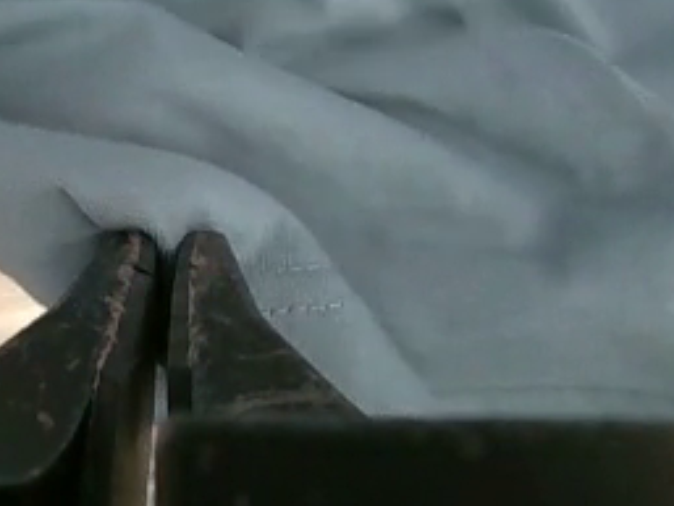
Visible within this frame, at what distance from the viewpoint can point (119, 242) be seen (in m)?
0.134

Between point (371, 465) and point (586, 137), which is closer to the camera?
point (371, 465)

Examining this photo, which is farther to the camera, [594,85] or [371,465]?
[594,85]

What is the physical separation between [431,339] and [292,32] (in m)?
0.068

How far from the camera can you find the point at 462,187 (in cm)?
21.3

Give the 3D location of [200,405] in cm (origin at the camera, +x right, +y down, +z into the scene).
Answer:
(-1.1, 1.2, 8.5)

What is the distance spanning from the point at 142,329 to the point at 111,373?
1.4 centimetres

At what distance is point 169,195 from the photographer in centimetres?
16.2

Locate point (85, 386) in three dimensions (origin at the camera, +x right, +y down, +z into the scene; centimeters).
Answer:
(-2.1, 1.1, 8.7)

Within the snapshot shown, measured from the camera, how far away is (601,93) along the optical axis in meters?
0.214

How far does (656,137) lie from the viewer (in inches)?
8.35

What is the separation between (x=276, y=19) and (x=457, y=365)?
0.258 ft

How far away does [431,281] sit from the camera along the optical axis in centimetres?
21.6

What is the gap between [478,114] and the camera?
8.50 inches

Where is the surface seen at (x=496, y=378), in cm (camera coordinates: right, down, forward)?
(3.2, 2.5, 21.7)

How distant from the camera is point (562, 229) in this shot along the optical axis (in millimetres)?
216

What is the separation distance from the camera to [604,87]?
0.703 feet

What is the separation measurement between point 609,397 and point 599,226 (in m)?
0.033

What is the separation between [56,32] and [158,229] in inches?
2.03

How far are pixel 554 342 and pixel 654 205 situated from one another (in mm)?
33
